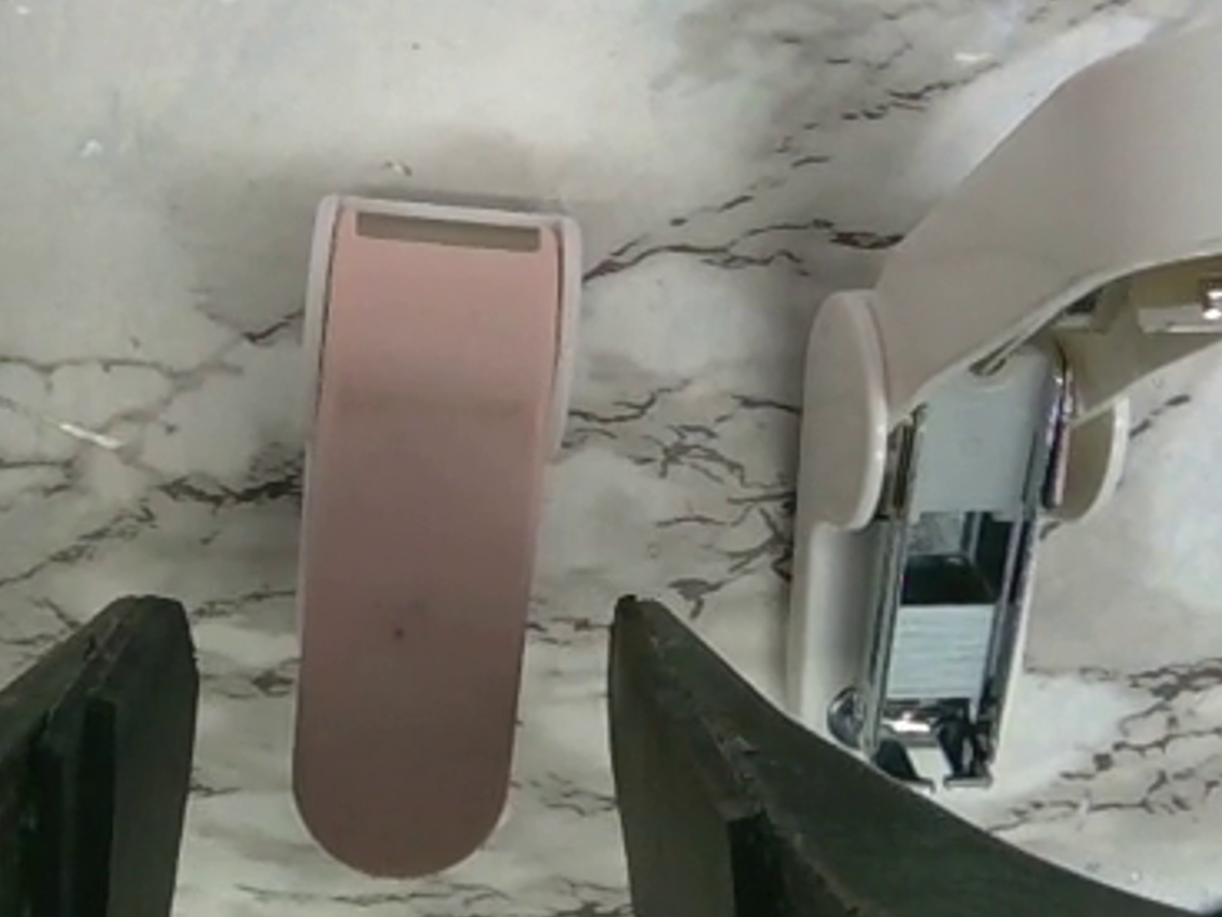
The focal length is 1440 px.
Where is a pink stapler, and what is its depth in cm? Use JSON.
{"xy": [443, 284], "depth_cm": 13.8}
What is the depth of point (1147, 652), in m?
0.184
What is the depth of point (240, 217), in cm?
16.3
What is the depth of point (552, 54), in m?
0.157
